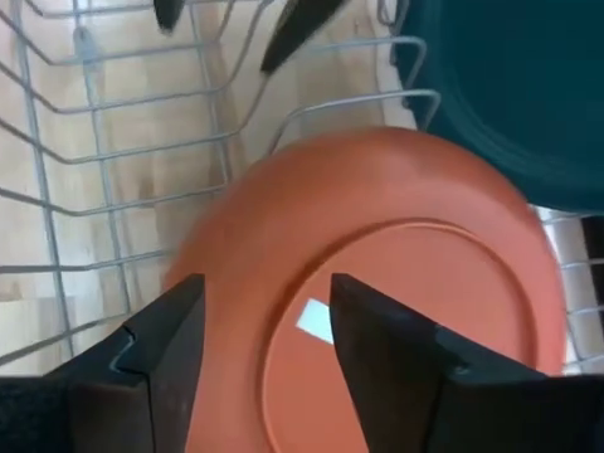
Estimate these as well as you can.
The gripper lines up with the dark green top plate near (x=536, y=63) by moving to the right.
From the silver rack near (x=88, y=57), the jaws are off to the right as seen in the photo.
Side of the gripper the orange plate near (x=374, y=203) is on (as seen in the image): right
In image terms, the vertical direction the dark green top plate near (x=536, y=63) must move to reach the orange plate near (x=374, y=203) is down.
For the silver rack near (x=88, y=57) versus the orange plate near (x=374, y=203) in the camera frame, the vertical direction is up.
